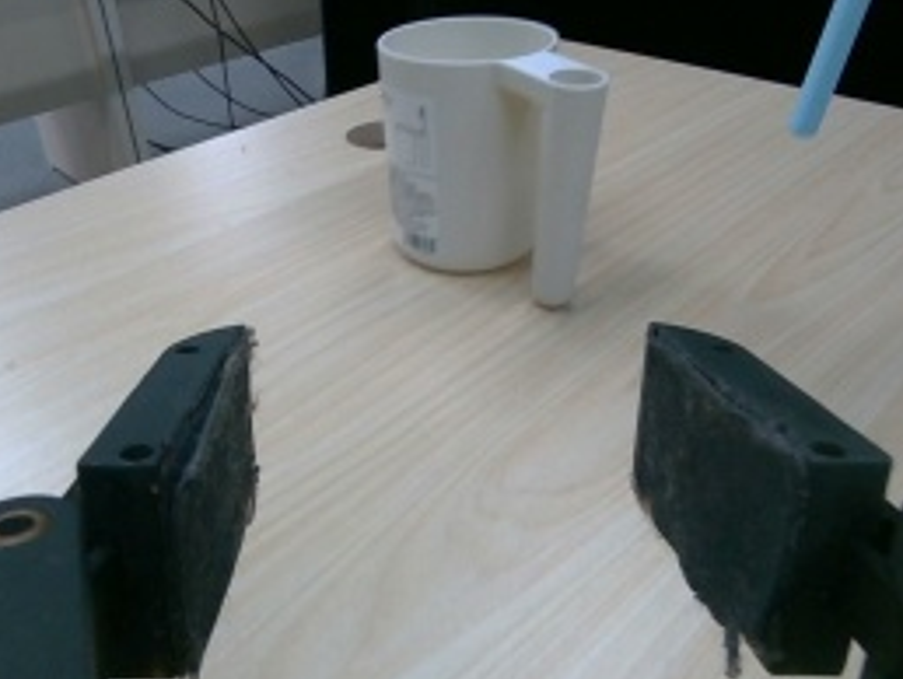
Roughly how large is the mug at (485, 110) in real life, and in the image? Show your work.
Real span ≈ 11.6 cm
Edges: (458, 270), (502, 18)
Span in pixels = sqrt((502 - 458)^2 + (270 - 18)^2) = 256 px
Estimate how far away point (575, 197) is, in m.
0.290
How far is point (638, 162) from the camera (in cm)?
44.0
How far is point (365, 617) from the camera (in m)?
0.209
